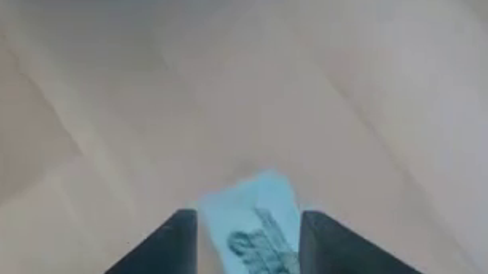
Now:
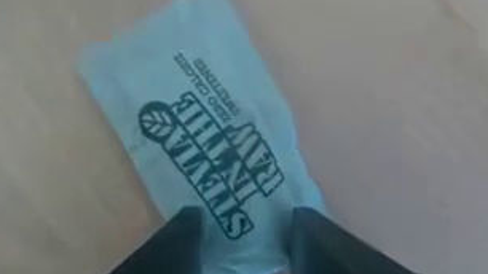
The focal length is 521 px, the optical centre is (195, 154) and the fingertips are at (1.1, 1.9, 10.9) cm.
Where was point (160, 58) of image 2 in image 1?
[245, 207]
